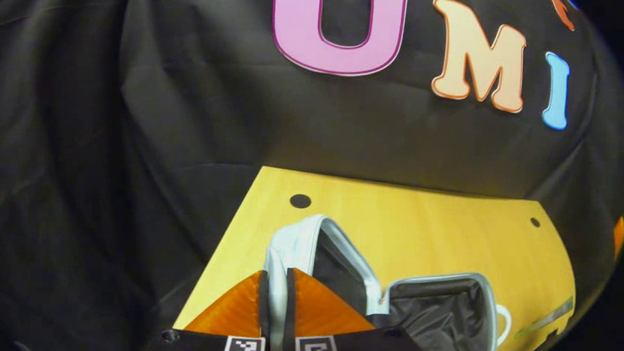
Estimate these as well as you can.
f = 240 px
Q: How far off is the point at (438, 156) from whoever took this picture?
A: ~0.613 m
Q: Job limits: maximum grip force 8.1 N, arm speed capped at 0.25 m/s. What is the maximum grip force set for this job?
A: 8.1 N
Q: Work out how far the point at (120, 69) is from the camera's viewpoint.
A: ~0.411 m
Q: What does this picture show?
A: It shows a gripper with orange fingers at an open, dark-lined item with pale trim on a yellow surface, with black fabric and colorful letters behind it.
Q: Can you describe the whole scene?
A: A yellow wood-toned surface stands against black fabric that has large colorful letters on it. Orange gripper fingers reach in from the bottom edge, close to an open container or pouch with a dark lining and pale edges. Black-and-white square markers are visible on the gripper.
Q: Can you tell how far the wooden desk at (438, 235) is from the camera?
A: ~0.533 m
